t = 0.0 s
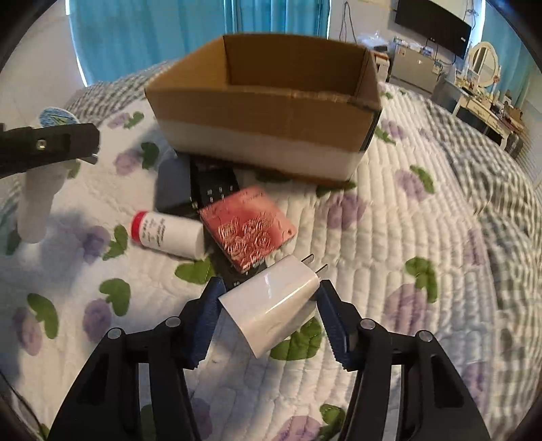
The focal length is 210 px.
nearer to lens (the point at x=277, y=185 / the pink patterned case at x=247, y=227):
The pink patterned case at x=247, y=227
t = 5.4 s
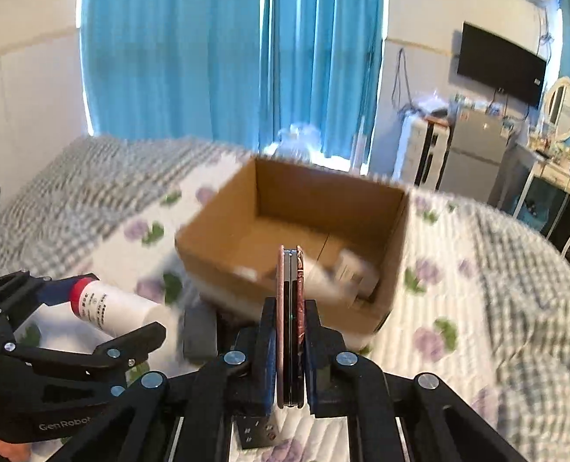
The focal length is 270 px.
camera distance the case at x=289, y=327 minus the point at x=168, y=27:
-33.4 inches
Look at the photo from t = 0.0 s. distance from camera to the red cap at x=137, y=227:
6.8 inches
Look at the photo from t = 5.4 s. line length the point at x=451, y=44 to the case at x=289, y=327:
85.1 inches
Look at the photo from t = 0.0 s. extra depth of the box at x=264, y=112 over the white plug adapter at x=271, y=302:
1.7 inches
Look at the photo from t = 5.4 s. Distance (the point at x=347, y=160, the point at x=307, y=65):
35.1 inches
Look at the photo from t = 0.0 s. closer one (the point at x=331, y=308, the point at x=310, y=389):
The point at x=331, y=308
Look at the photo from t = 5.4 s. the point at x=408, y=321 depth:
11.4 inches
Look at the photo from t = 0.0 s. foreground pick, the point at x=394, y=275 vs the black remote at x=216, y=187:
The point at x=394, y=275
